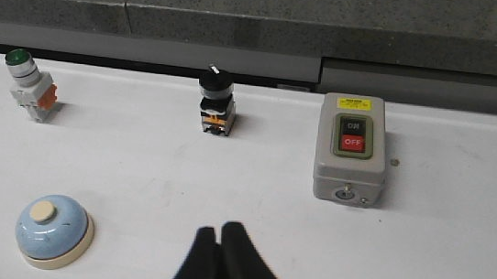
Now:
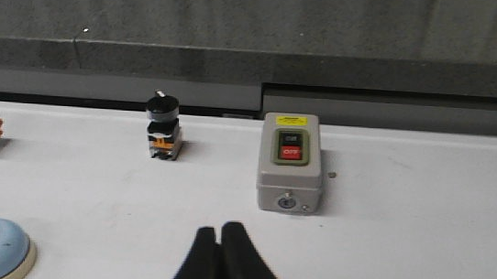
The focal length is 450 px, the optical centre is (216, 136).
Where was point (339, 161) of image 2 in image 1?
[403, 147]
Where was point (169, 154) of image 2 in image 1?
[221, 129]
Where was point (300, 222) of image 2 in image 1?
[356, 213]
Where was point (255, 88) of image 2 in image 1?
[314, 59]
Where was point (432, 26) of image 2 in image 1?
out of view
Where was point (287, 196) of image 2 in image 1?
[346, 189]
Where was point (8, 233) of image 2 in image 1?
[67, 212]
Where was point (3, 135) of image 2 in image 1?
[57, 100]
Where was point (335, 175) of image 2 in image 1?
[397, 162]
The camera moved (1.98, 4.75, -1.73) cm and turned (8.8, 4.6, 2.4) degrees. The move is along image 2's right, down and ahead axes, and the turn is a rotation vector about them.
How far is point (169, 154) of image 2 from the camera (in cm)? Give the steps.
Same point in image 1: (221, 129)
Lens distortion: small
Corrected for the turn = (221, 129) rotated by (-8.8, -4.6, -2.4) degrees = (186, 199)
Parallax in y = 199 − 154 = 45 px
Pixels from centre = 199 − 136 = 63 px
Depth = (focal length × move down − pixels from centre × move ahead) ÷ parallax = (450 × 4.75 − 63 × (-1.73)) ÷ 45 = (2137.5 − (-108.99)) ÷ 45 = 2246.49 ÷ 45 = 49.9 cm
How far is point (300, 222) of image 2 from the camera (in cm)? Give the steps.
Same point in image 1: (356, 213)
Lens distortion: small
Corrected for the turn = (356, 213) rotated by (-8.8, -4.6, -2.4) degrees = (326, 279)
Parallax in y = 279 − 222 = 57 px
Pixels from centre = 279 − 136 = 143 px
Depth = (focal length × move down − pixels from centre × move ahead) ÷ parallax = (450 × 4.75 − 143 × (-1.73)) ÷ 57 = (2137.5 − (-247.39)) ÷ 57 = 2384.89 ÷ 57 = 41.8 cm
